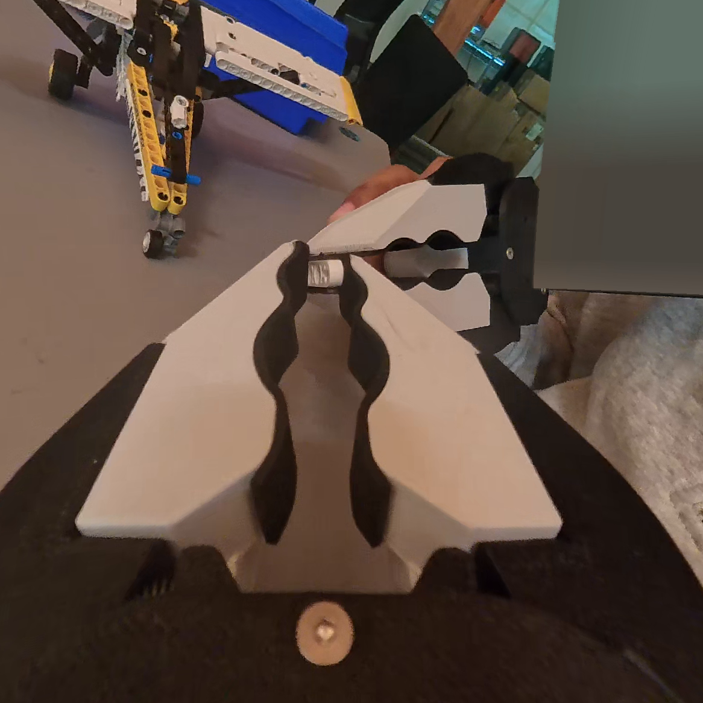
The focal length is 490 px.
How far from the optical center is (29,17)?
1.235 ft

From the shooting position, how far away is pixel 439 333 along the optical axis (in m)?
0.10

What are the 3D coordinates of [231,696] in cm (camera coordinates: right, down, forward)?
(-1.2, 3.2, 4.9)

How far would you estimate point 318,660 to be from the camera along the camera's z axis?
2.09 inches

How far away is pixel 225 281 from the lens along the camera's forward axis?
27.4 centimetres

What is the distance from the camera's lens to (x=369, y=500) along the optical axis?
0.08 meters

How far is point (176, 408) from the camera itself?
8.2 cm

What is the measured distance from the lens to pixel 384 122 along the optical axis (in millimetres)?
2617

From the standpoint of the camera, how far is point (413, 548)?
0.08 meters

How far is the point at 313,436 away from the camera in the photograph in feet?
0.76

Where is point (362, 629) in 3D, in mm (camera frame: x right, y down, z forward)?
(1, 29, 54)
